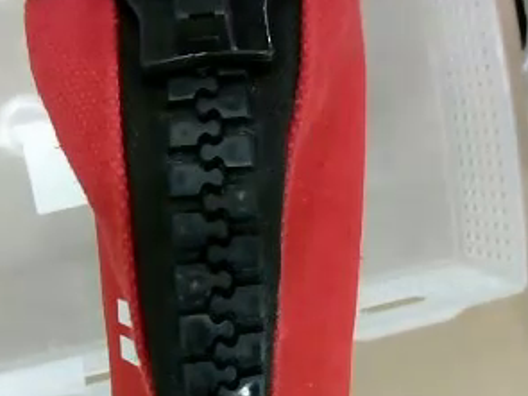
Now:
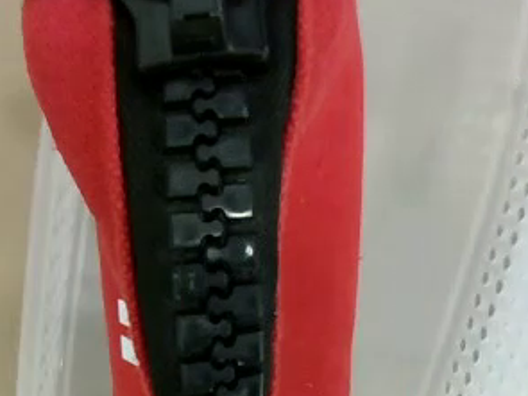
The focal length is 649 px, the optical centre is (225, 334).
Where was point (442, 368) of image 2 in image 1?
hidden
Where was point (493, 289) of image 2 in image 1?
hidden
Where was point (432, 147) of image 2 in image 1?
hidden
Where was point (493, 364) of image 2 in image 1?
hidden
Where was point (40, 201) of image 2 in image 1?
out of view
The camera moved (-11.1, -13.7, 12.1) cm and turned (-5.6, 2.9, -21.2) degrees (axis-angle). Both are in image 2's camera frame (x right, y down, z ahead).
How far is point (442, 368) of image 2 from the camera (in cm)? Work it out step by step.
Match in image 1: hidden, so can't triangulate
Depth by eye ≈ 31.8 cm
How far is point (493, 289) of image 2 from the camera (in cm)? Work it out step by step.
Match in image 1: hidden, so can't triangulate
Depth by eye ≈ 28.8 cm
